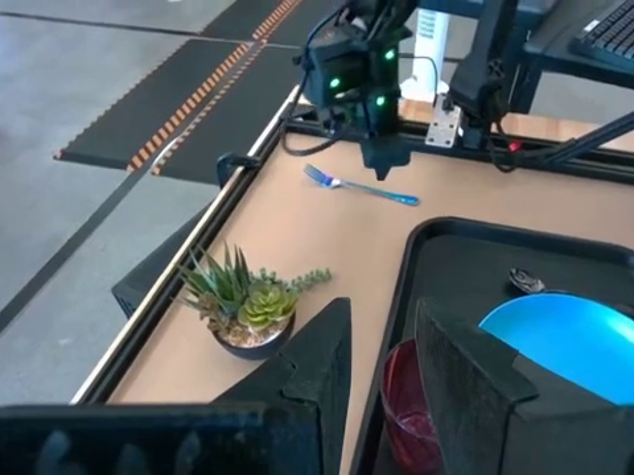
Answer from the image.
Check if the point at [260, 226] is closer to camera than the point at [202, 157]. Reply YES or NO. YES
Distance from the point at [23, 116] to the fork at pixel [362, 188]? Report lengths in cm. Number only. 303.1
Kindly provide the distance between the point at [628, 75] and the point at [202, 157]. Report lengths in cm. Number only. 207.6
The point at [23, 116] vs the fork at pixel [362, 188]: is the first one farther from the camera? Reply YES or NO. YES
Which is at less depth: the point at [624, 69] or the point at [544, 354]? point at [544, 354]
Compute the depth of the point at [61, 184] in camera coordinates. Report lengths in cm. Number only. 243.6
